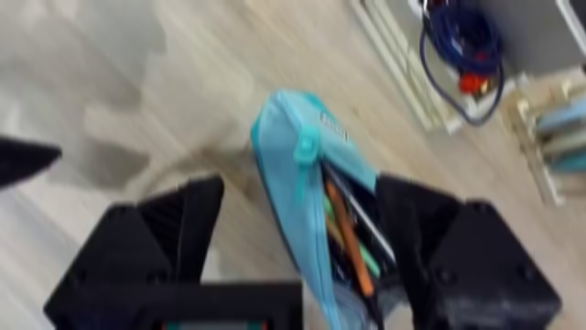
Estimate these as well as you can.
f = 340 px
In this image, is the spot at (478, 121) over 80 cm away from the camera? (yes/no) no
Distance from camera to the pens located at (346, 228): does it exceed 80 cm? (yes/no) no
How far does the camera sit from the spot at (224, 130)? Depth: 33.3 cm.
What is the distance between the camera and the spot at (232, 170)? Looks like 33.3 cm.
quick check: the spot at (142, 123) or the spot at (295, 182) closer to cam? Pretty sure it's the spot at (295, 182).
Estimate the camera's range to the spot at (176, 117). The spot at (176, 117) sits about 32.5 cm away.
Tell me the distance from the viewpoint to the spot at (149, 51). That's 32.3 cm.
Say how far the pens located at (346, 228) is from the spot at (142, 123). Looks like 21.8 cm.
